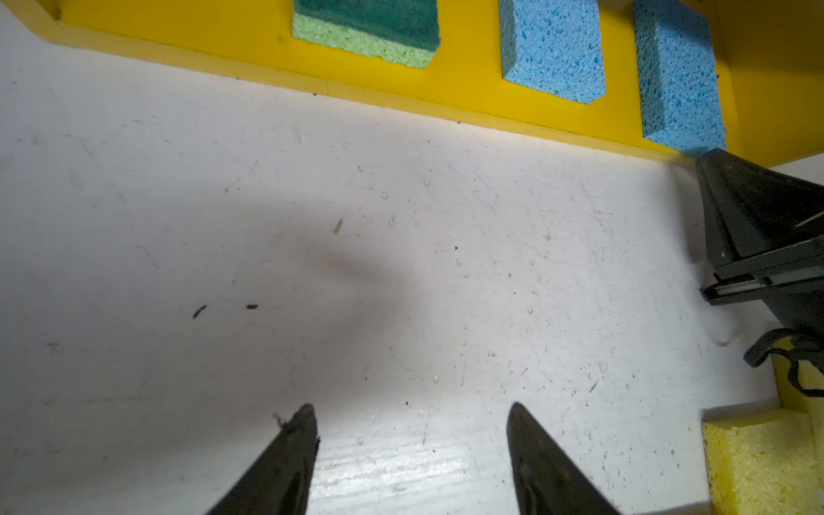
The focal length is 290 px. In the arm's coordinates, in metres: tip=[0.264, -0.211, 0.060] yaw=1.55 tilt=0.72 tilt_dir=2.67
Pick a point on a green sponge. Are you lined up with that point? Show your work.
Green sponge: pixel (387, 29)
Where the gripper would land if lowered vertically: (369, 379)
Offset right in the picture ≈ -0.002 m
Offset up in the picture ≈ 0.155 m
Picture right, in the arm's axes = (cos(yaw), sin(yaw)) = (cos(1.55), sin(1.55)) = (0.021, 1.000)
Picture up, in the arm's axes = (-sin(yaw), cos(yaw)) = (-1.000, 0.021)
Move = offset right × picture right + offset up × picture up = -0.002 × (0.021, 1.000) + 0.155 × (-1.000, 0.021) = (-0.155, 0.001) m
Target = tip + move = (0.264, -0.211) + (-0.155, 0.001) = (0.109, -0.210) m
Distance to move = √((-0.155)² + 0.001²) = 0.155 m
Lined up (within 0.02 m)? 0.155 ≥ 0.02, so no
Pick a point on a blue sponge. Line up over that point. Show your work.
Blue sponge: pixel (550, 31)
Where the gripper would land if lowered vertically: (369, 379)
Offset right in the picture ≈ 0.106 m
Offset up in the picture ≈ 0.195 m
Picture right, in the arm's axes = (cos(yaw), sin(yaw)) = (cos(1.55), sin(1.55)) = (0.021, 1.000)
Picture up, in the arm's axes = (-sin(yaw), cos(yaw)) = (-1.000, 0.021)
Move = offset right × picture right + offset up × picture up = 0.106 × (0.021, 1.000) + 0.195 × (-1.000, 0.021) = (-0.193, 0.110) m
Target = tip + move = (0.264, -0.211) + (-0.193, 0.110) = (0.071, -0.101) m
Distance to move = √((-0.193)² + 0.110²) = 0.222 m
Lined up already (within 0.02 m)? 0.222 ≥ 0.02, so no
